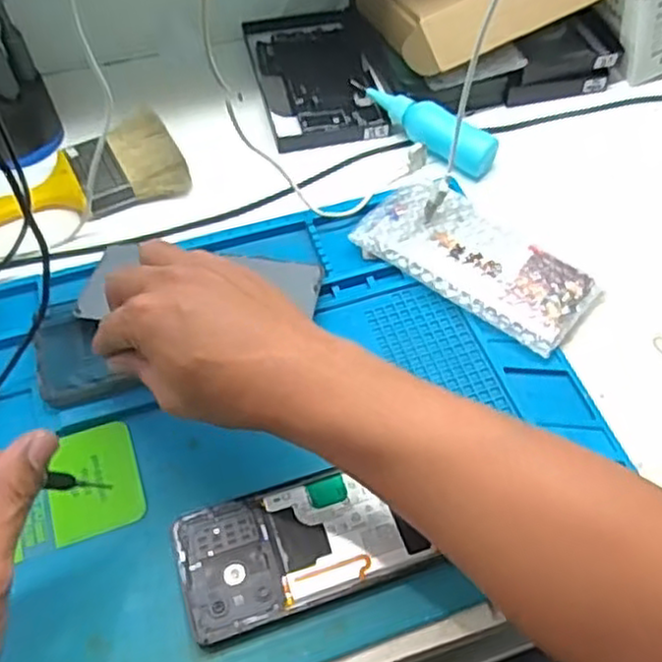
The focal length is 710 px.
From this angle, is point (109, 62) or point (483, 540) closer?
point (483, 540)

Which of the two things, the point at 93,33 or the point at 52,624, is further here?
the point at 93,33

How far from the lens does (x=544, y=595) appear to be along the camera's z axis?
11.89 inches

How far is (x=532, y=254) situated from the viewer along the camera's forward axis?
0.523m

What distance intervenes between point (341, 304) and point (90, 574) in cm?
24.0

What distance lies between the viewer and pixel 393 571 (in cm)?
39.5

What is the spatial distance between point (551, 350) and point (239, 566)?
0.810 feet

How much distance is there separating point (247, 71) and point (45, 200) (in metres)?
0.235

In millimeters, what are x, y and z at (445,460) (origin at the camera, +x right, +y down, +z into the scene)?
(53, 60, 323)

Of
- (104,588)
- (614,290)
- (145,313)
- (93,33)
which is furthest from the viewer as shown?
(93,33)

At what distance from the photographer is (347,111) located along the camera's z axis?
2.108 ft

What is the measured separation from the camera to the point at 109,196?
0.578 metres

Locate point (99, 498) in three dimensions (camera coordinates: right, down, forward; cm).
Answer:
(-13.8, 10.0, 43.0)

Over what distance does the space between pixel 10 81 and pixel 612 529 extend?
540 millimetres

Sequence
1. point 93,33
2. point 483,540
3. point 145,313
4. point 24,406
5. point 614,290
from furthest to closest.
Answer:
point 93,33 → point 614,290 → point 24,406 → point 145,313 → point 483,540

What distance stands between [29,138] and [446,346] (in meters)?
0.388

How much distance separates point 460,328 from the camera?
501mm

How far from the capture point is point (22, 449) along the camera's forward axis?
33.8cm

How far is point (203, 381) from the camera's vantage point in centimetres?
35.7

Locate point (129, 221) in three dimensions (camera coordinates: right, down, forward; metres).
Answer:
(-0.157, -0.085, 0.571)

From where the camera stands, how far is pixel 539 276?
507 millimetres

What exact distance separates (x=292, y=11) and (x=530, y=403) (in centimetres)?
47.6

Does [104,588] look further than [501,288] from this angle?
No
